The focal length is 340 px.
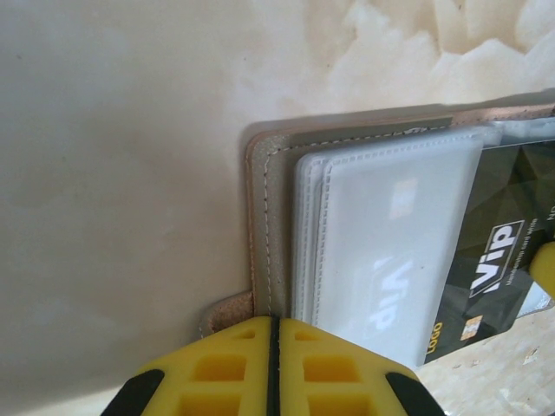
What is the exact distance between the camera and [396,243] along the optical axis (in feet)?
0.313

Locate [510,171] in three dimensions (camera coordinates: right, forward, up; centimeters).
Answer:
(7.3, 10.3, 1.2)

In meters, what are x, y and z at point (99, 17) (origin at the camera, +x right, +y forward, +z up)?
(-0.028, 0.054, 0.031)

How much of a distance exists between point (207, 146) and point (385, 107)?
4.6 centimetres

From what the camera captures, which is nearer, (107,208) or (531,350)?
(107,208)

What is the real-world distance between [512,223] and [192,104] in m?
0.112

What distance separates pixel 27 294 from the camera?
0.067 meters

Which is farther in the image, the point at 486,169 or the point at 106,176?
the point at 486,169

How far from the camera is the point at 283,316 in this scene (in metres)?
0.091

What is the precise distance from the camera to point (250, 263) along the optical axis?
86 mm

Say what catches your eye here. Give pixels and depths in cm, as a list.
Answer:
- card holder (260,217): 7.9 cm

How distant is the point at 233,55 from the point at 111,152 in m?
0.029

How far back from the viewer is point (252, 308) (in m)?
0.091

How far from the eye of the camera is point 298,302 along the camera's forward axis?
0.089 metres

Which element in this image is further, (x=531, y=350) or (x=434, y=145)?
(x=531, y=350)

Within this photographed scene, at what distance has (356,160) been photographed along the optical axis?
78mm

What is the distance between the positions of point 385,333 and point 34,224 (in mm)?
102

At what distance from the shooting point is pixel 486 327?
0.142m
